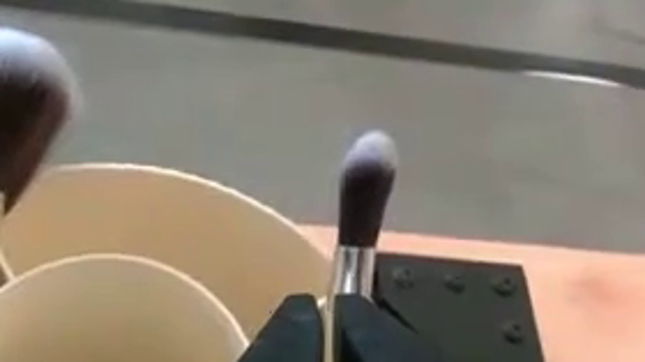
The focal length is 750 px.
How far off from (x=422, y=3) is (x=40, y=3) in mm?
880

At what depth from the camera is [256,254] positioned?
0.665 feet

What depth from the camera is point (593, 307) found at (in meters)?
0.324

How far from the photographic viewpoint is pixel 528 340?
285 millimetres

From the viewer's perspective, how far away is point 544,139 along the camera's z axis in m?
1.646

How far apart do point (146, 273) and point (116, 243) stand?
0.175ft

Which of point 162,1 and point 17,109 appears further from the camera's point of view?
point 162,1

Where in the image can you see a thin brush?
(358, 176)

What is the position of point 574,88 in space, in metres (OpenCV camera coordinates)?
(0.573, -0.210, 1.767)

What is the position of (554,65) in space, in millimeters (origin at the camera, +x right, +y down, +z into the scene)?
(535, -267, 1797)

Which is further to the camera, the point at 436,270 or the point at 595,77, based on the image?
the point at 595,77

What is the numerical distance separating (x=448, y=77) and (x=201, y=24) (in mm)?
554

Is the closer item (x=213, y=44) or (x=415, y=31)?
(x=213, y=44)

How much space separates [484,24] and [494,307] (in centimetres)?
163.2

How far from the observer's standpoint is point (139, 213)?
0.671 feet

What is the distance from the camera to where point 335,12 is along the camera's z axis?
1736 millimetres

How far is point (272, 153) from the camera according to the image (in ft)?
4.745

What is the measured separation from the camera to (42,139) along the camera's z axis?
0.555ft
